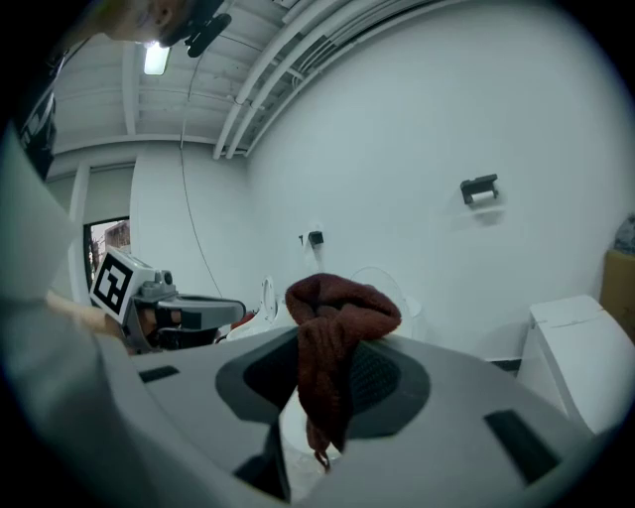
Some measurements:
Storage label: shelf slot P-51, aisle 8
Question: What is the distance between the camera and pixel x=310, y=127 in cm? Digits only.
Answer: 108.9

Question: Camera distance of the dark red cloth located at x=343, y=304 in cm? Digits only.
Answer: 9.8

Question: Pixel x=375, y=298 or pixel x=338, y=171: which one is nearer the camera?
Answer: pixel x=375, y=298

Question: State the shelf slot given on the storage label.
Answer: The shelf slot is P-51.

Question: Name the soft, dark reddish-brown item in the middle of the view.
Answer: A piece of cloth

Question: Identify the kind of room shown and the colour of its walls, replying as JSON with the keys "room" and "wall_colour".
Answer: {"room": "bathroom", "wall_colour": "white"}

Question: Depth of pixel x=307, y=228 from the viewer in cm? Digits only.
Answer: 123.6

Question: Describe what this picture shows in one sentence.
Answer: A wide-angle view from a gripper shows a dark reddish-brown cloth in front of it in a white-walled bathroom, with another gripper bearing a black-and-white marker on the left.

